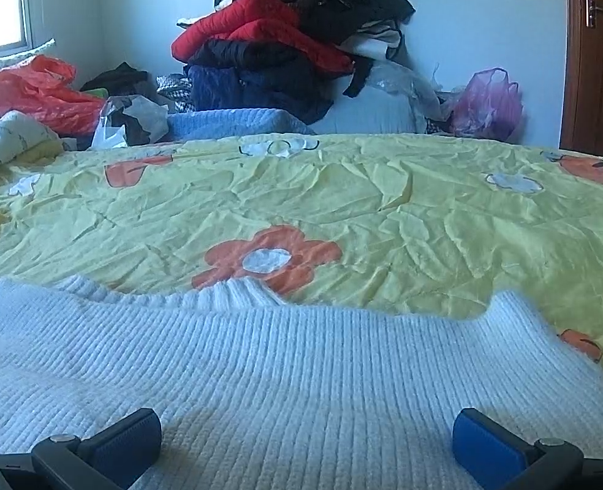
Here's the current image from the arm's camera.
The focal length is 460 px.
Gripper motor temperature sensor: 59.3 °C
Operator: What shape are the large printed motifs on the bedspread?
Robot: Flower shapes with rounded petals
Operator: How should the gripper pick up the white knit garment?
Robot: Grasp a folded section gently and lift slowly so the knit doesn't snag or stretch.
Operator: i need the depth for the pink bag at column 488, row 103
Report lengths in cm.
Robot: 183.1 centimeters
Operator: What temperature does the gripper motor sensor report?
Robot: 59.3 °C
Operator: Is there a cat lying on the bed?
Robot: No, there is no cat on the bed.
